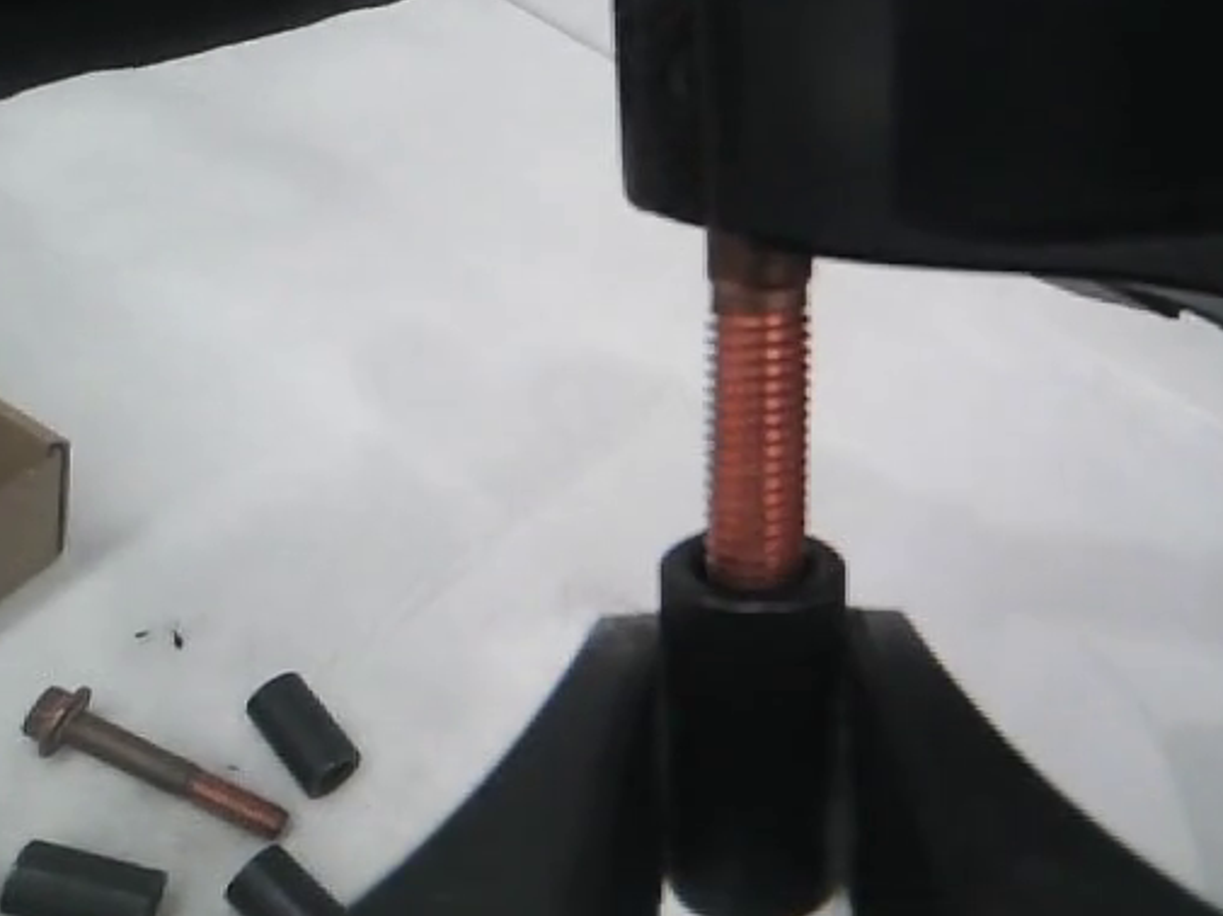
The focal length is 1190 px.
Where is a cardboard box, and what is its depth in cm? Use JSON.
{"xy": [10, 456], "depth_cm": 35.4}
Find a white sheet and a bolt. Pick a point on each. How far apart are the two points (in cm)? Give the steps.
White sheet: pixel (359, 340), depth ≈ 49.7 cm
Bolt: pixel (59, 723), depth ≈ 32.4 cm
Offset across the image ≈ 11.0 cm
Depth offset = 49.7 - 32.4 = 17.3 cm
Distance = √(offset across the image² + depth offset²) = √(11.0² + 17.3²) = 20.5 cm
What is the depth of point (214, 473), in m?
0.420
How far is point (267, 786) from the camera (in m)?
0.344
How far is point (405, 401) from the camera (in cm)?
48.0
